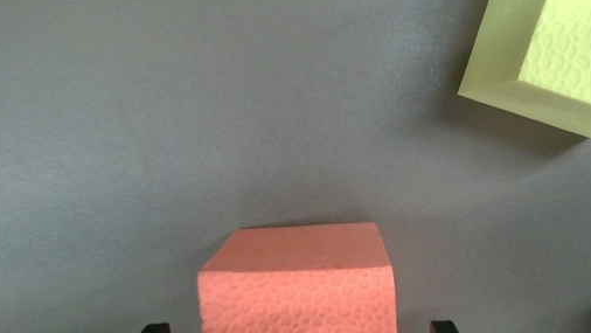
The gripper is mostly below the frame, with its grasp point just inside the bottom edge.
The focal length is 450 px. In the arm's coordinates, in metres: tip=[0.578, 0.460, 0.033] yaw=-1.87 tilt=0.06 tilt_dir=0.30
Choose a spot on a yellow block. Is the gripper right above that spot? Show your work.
Yellow block: pixel (589, 44)
Where the gripper would land: (301, 331)
Offset right in the image ≈ 0.088 m
Offset up in the image ≈ 0.096 m
Image right, in the arm's axes = (cos(yaw), sin(yaw)) = (cos(-1.87), sin(-1.87)) = (-0.295, -0.956)
Image up, in the arm's axes = (-sin(yaw), cos(yaw)) = (0.956, -0.295)
Move = offset right × image right + offset up × image up = 0.088 × (-0.295, -0.956) + 0.096 × (0.956, -0.295) = (0.066, -0.112) m
Goal = tip + move = (0.578, 0.460) + (0.066, -0.112) = (0.644, 0.348) m
Length of the move = √(0.066² + (-0.112)²) = 0.130 m
Lined up (within 0.02 m)? 0.130 ≥ 0.02, so no
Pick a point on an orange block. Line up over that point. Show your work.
Orange block: pixel (298, 299)
Where the gripper would land: (301, 331)
Offset right in the image ≈ 0.003 m
Offset up in the image ≈ 0.022 m
Image right, in the arm's axes = (cos(yaw), sin(yaw)) = (cos(-1.87), sin(-1.87)) = (-0.295, -0.956)
Image up, in the arm's axes = (-sin(yaw), cos(yaw)) = (0.956, -0.295)
Move = offset right × image right + offset up × image up = 0.003 × (-0.295, -0.956) + 0.022 × (0.956, -0.295) = (0.020, -0.009) m
Goal = tip + move = (0.578, 0.460) + (0.020, -0.009) = (0.598, 0.451) m
Length of the move = √(0.020² + (-0.009)²) = 0.022 m
Already lined up (within 0.02 m)? 0.022 ≥ 0.02, so no
